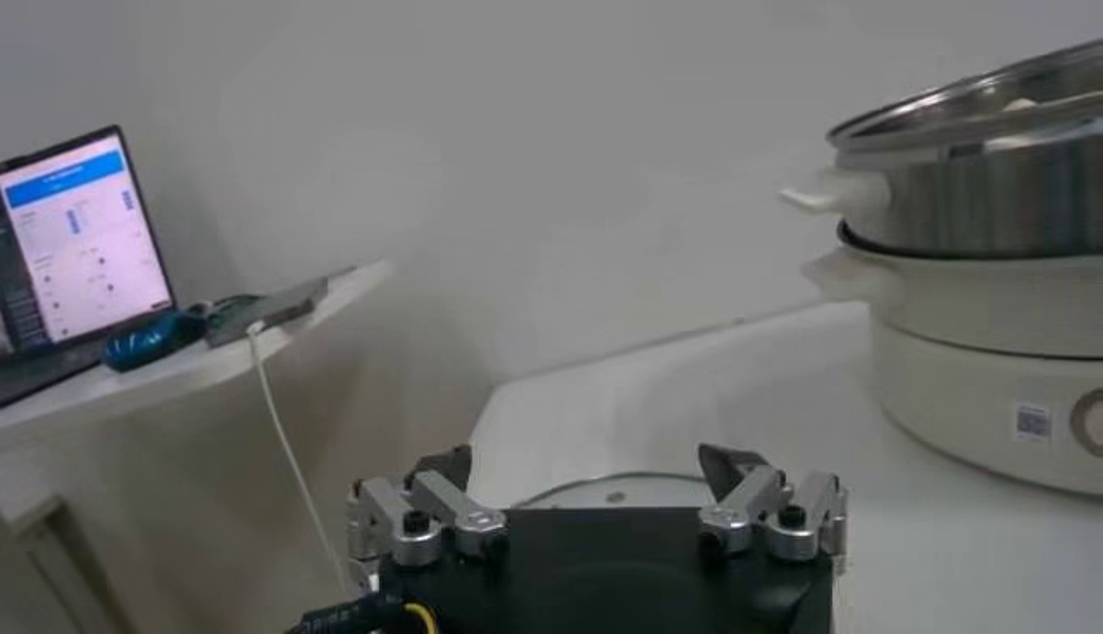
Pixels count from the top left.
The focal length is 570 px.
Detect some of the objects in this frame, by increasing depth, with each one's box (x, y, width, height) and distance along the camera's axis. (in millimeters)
white electric steamer pot: [781, 43, 322, 451]; 294 mm
blue computer mouse: [102, 310, 105, 62]; 452 mm
gray electronic device: [205, 276, 124, 72]; 452 mm
laptop: [0, 126, 176, 281]; 704 mm

